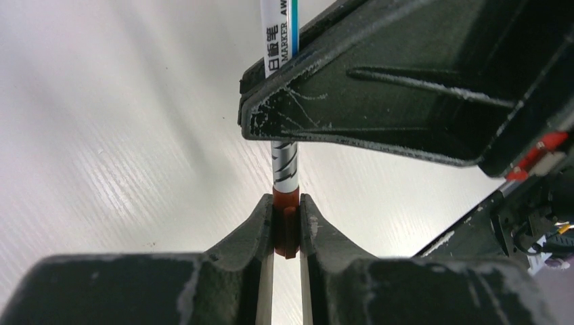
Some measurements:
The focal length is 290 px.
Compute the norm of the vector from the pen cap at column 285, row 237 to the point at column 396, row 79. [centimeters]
Roughly 7.6 cm.
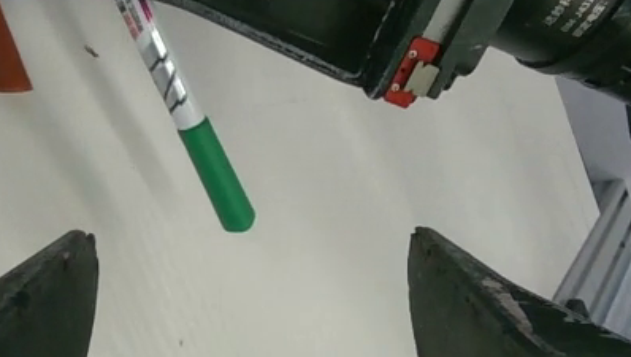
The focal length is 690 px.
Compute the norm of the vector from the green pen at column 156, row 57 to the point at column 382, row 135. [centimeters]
Roughly 22.8 cm.
